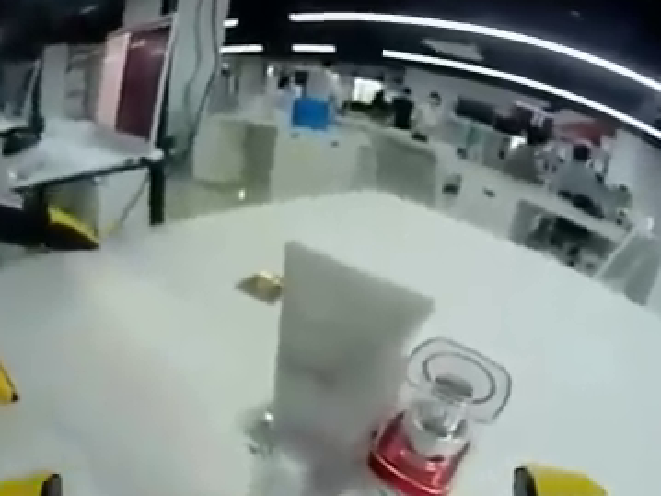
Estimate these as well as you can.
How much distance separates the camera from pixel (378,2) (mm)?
4135
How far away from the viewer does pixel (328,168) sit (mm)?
2780
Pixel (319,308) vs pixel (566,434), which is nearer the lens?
pixel (319,308)
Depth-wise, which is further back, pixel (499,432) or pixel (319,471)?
pixel (499,432)
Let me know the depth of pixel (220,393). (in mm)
312
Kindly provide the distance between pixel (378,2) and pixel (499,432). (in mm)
5016
